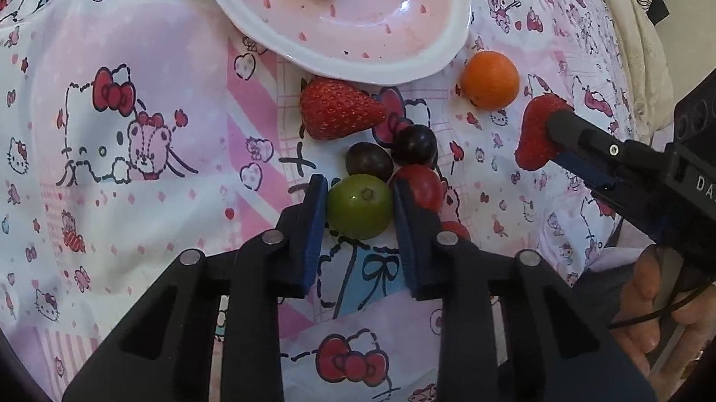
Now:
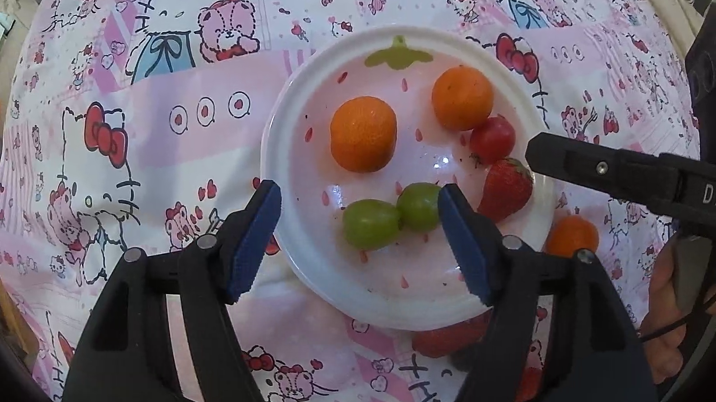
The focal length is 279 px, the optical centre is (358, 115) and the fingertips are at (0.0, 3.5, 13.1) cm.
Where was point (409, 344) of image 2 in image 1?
[296, 125]
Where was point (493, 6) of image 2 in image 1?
out of view
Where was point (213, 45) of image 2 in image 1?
out of view
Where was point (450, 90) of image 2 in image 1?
out of view
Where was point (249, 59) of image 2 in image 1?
out of view
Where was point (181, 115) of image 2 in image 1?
out of view
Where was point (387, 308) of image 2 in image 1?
[283, 39]
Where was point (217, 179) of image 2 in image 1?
out of view
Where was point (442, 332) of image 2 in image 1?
[339, 89]
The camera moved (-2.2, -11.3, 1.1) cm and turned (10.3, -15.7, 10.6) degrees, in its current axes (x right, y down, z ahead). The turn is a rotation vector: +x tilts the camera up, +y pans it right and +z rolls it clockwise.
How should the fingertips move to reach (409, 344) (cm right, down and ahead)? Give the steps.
Match in image 1: (296, 125)
Lens distortion: too large to triangulate
Depth ≈ 12.9 cm
Right of the camera ≈ 3.2 cm
Down from the camera ≈ 14.5 cm
Offset = (right, down, depth) − fingertips = (3.2, 14.5, 12.9) − (0.0, 3.5, 13.1) = (3.2, 11.0, -0.2) cm
Would closing now pinch that exact spot? no
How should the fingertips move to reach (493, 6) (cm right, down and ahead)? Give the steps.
Match in image 1: out of view, so can't triangulate
Depth ≈ 21.4 cm
Right of the camera ≈ 12.0 cm
Down from the camera ≈ -9.7 cm
Offset = (right, down, depth) − fingertips = (12.0, -9.7, 21.4) − (0.0, 3.5, 13.1) = (12.0, -13.2, 8.3) cm
Would closing now pinch that exact spot? no
